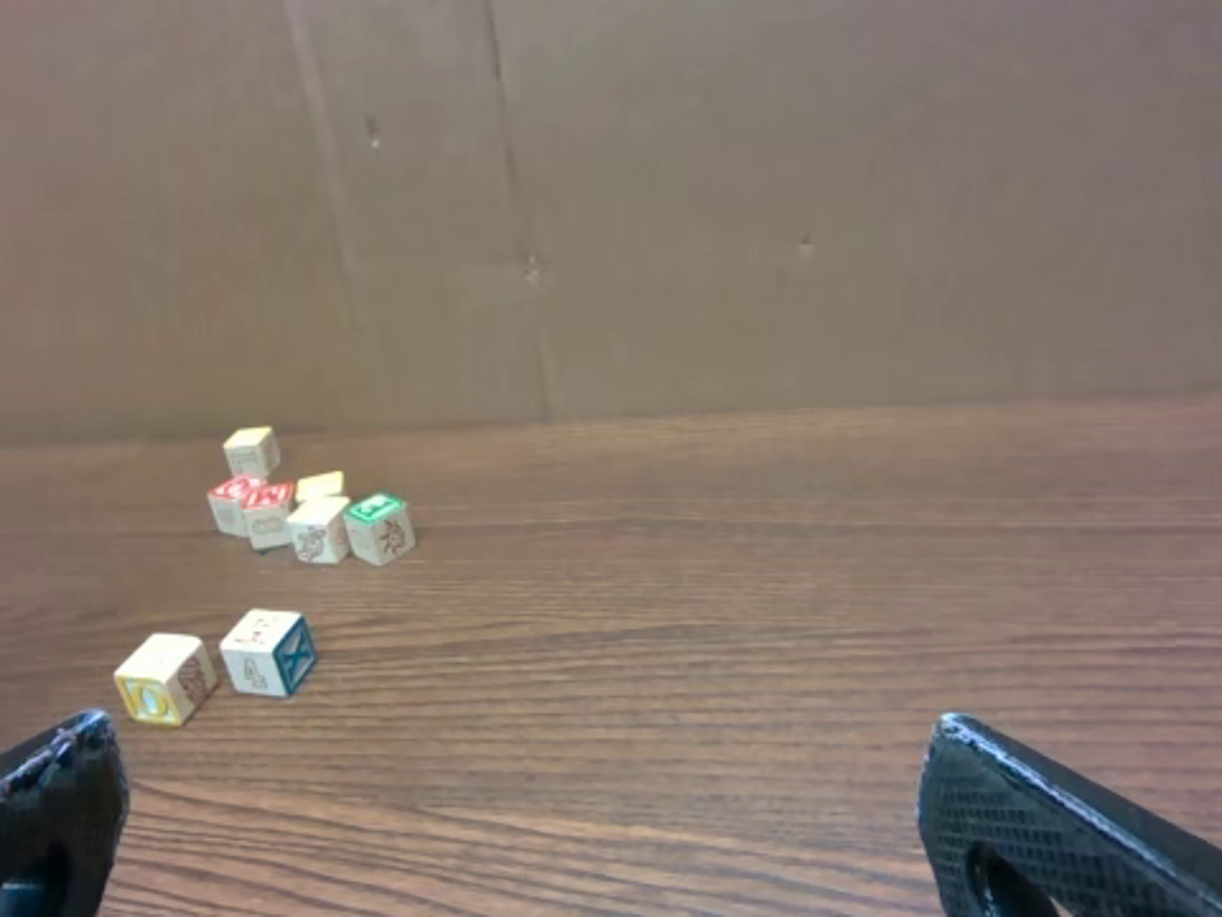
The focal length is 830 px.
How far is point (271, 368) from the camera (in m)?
0.704
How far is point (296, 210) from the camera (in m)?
0.632
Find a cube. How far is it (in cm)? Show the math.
Location: (380, 518)
Edges: (367, 498), (392, 559)
Span in pixels = √((392 − 367)² + (559 − 498)²) = 66 px
Real span ≈ 4.0 cm
Depth = focal length × real span / span in pixels = 830 × 4.0 / 66 = 50.3 cm
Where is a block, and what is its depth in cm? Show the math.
Location: (164, 676)
Edges: (131, 715), (201, 644)
Span in pixels = √((201 − 131)² + (715 − 644)²) = 100 px
Real span ≈ 4.8 cm
Depth = focal length × real span / span in pixels = 830 × 4.8 / 100 = 39.8 cm
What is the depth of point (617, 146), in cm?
55.4
